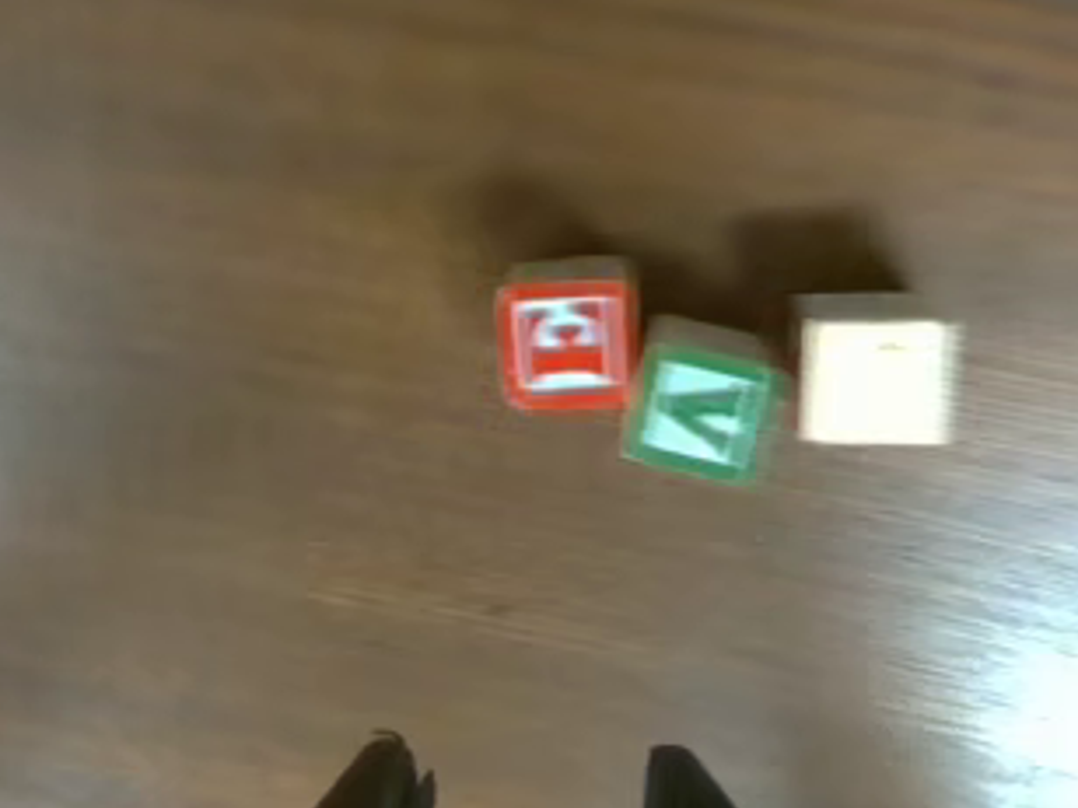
From the image, the width of the green block located at (708, 393) is estimated at 0.031 m.
